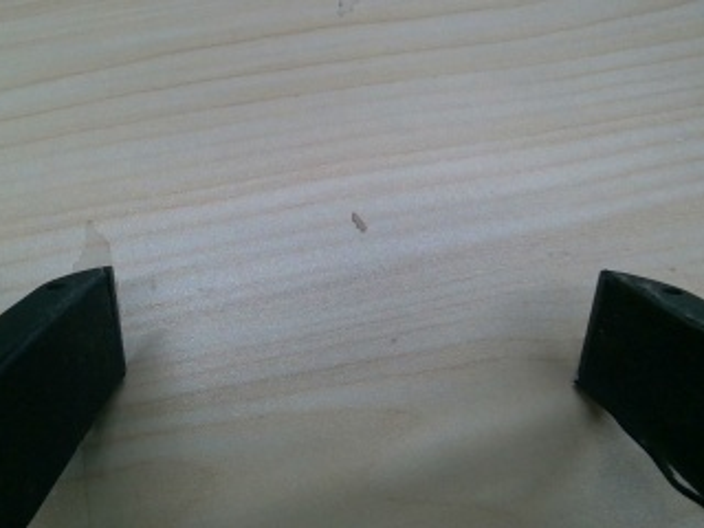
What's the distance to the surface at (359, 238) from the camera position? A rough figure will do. It's roughly 11 cm from the lens.
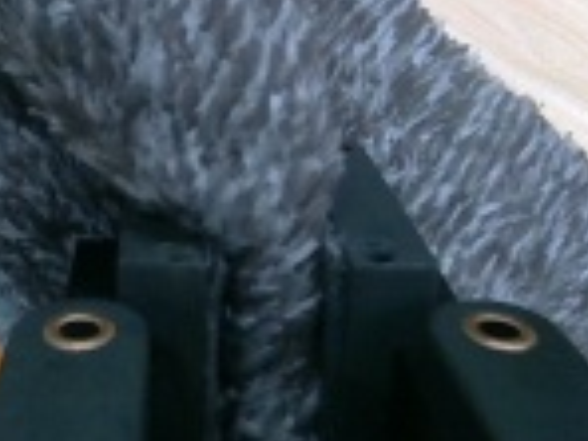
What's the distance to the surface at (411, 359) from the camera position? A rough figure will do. It's roughly 8 cm from the lens.
